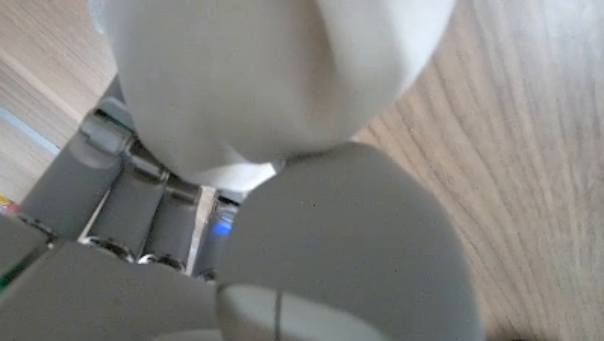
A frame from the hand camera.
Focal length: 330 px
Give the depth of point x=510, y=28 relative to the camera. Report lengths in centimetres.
13.7 centimetres from the camera.
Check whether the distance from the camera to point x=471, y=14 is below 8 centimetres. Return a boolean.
False
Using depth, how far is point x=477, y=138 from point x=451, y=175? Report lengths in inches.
1.1 inches
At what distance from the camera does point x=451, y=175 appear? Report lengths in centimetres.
Depth: 20.0 centimetres.
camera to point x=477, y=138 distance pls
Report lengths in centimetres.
The depth is 17.7 centimetres.
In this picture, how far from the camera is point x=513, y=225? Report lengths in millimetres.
Around 222 millimetres.
